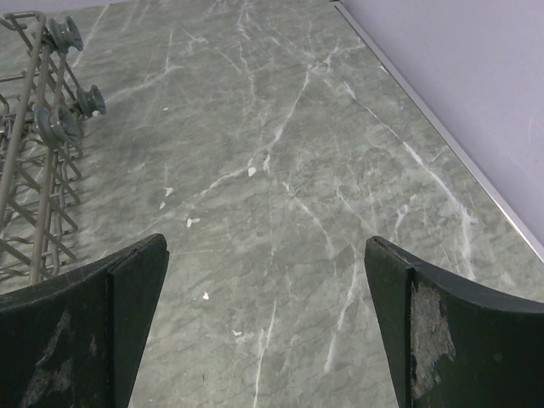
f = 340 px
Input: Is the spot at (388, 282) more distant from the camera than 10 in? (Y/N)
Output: N
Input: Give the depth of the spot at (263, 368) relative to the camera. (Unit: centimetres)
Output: 21.9 cm
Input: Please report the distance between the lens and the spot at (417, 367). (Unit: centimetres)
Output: 9.5 cm
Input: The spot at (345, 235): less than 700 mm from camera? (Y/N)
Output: Y
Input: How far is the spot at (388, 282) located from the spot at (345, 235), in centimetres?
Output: 15.8 cm
